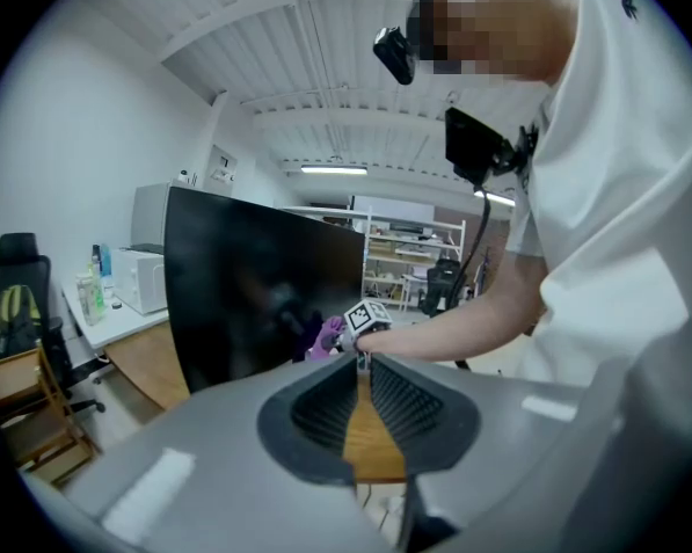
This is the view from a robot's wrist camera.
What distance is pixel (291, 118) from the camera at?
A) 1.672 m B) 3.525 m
A)
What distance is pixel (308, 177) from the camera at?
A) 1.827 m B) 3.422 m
B)
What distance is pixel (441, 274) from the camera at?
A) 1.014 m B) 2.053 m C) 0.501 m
B)
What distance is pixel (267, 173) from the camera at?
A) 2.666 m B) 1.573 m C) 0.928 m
A)
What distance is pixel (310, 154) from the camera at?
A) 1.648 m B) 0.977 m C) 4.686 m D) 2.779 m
D)
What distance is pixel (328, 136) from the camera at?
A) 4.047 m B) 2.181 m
B)
